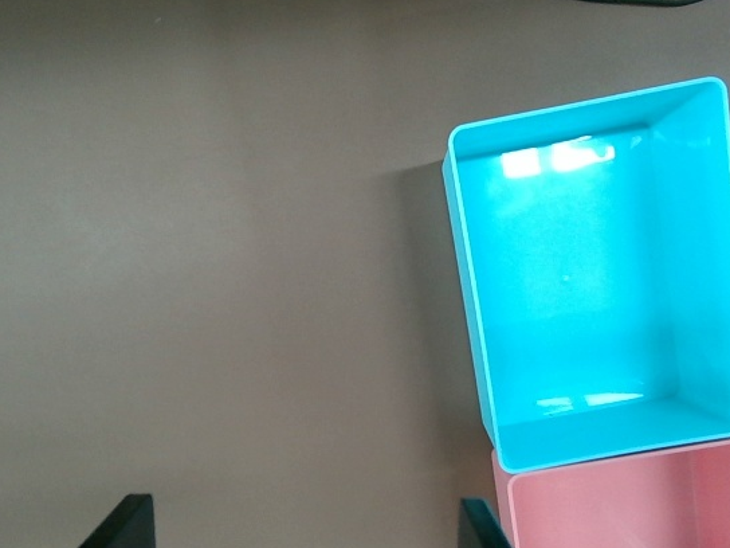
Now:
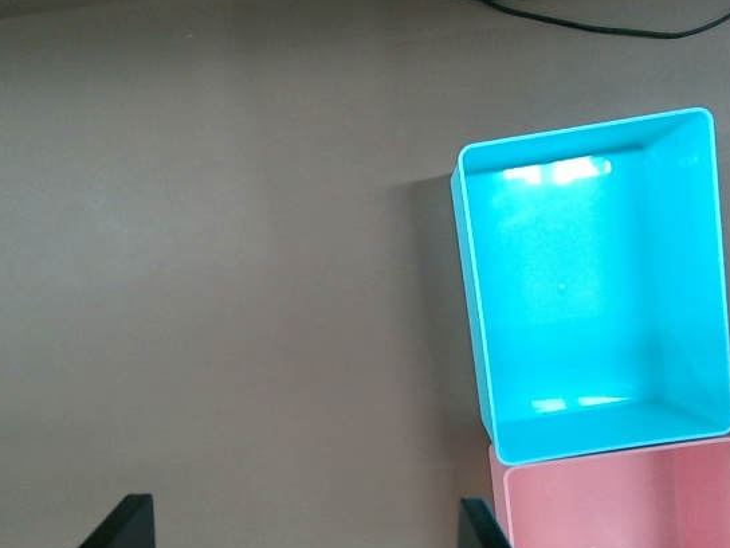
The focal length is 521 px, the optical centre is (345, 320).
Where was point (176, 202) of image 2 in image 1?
[149, 199]
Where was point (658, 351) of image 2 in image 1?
[670, 344]
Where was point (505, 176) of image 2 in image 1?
[500, 161]
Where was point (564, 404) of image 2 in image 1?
[570, 404]
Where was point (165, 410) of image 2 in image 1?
[145, 421]
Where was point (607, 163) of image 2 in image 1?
[609, 147]
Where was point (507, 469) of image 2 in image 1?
[511, 477]
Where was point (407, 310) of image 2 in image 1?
[399, 308]
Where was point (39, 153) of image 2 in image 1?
[2, 152]
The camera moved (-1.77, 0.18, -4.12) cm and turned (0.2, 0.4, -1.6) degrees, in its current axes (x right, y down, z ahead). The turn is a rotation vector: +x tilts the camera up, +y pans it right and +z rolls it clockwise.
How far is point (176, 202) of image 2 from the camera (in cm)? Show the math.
Match in image 1: (149, 199)
Lens distortion: small
Without the rotation = (149, 199) rotated by (-0.2, -0.4, 1.6) degrees = (148, 195)
Parallax in x = 148 − 176 = -28 px
Pixels from centre = 148 − 345 = -197 px
Depth = (focal length × move right − pixels from centre × move ahead) / parallax = (521 × (-1.77) − (-197) × (-4.12)) / (-28) = (-922.17 − 811.64) / (-28) = -1733.81 / (-28) = 61.9 cm
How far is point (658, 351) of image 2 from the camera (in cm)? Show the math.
Match in image 1: (670, 344)
Lens distortion: small
Without the rotation = (670, 344) rotated by (-0.2, -0.4, 1.6) degrees = (664, 355)
Parallax in x = 664 − 658 = 6 px, too small to triangulate
Depth ≈ 62.1 cm
